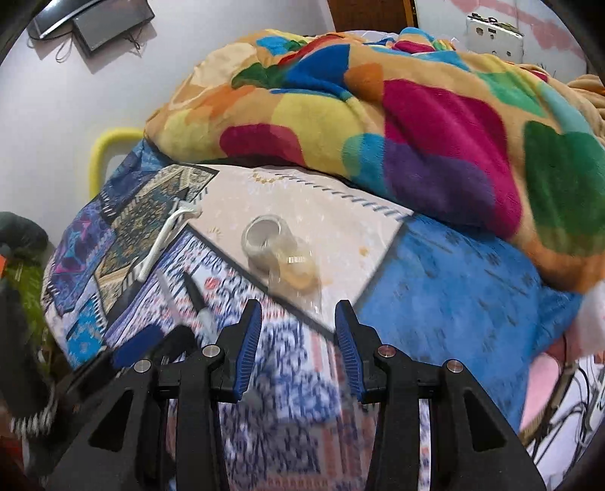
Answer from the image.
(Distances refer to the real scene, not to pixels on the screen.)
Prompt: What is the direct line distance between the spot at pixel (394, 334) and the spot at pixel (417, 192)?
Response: about 0.135 m

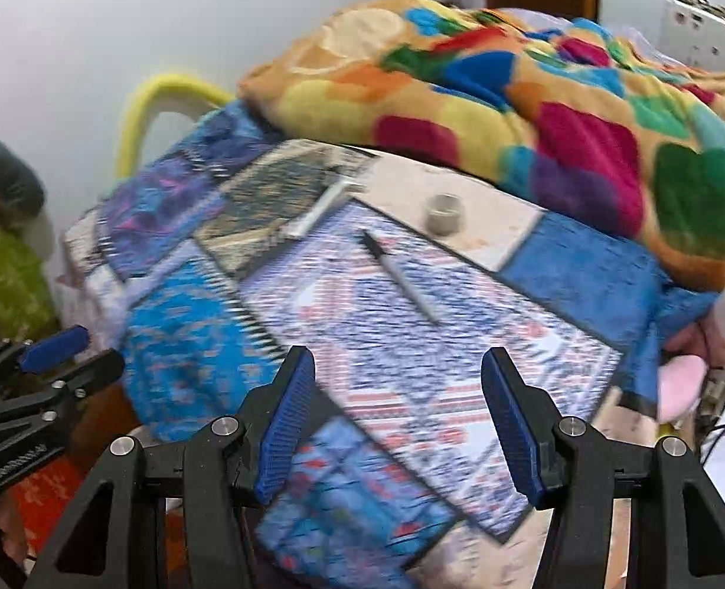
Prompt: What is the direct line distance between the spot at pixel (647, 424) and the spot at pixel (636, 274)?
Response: about 0.139 m

